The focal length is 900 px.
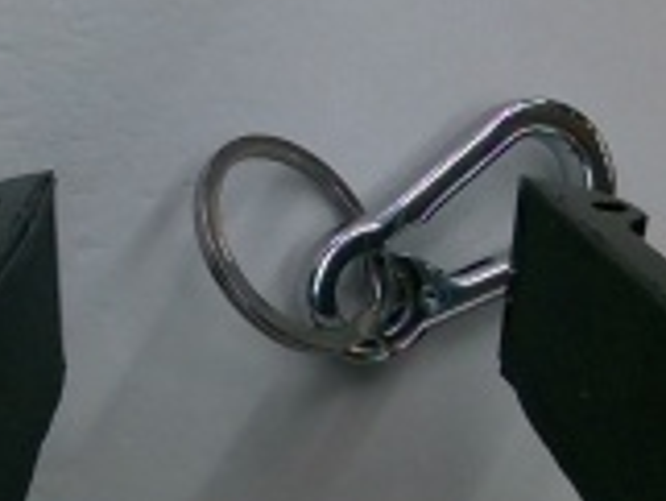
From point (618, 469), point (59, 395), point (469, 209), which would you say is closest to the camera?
point (618, 469)

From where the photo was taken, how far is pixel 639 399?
0.268ft

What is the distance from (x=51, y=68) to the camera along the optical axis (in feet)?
0.407

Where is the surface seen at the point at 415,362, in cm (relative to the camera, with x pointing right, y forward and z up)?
(1.1, 13.1, -1.5)

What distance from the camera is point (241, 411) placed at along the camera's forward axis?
0.403 feet

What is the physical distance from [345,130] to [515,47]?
0.101 feet

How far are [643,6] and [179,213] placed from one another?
0.269ft

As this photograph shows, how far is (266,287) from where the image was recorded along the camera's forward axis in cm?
12.6

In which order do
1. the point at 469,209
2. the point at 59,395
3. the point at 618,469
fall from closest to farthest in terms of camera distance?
1. the point at 618,469
2. the point at 59,395
3. the point at 469,209

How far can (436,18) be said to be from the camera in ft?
0.461

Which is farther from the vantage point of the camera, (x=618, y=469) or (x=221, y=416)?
(x=221, y=416)

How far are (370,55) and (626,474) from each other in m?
0.074

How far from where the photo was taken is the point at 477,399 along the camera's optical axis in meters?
0.132

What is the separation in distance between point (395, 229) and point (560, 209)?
0.034 meters

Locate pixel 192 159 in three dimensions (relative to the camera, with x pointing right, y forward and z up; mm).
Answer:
(-20, 127, 13)

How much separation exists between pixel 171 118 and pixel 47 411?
52 millimetres

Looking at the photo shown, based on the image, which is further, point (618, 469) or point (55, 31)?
point (55, 31)

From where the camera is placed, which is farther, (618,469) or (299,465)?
(299,465)

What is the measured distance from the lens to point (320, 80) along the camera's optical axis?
0.440ft

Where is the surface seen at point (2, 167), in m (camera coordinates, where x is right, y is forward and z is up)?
(-0.046, 0.120, 0.012)

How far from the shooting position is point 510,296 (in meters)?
0.125

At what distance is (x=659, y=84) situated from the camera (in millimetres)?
148
